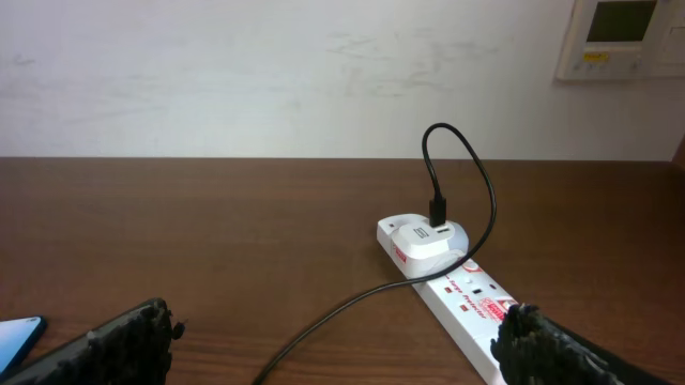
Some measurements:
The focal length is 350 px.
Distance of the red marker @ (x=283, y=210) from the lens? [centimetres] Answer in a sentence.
I don't see a red marker.
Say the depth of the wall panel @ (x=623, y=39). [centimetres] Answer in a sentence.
Its depth is about 51.3 cm.
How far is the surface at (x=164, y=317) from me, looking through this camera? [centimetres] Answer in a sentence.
The depth is 9.1 cm.
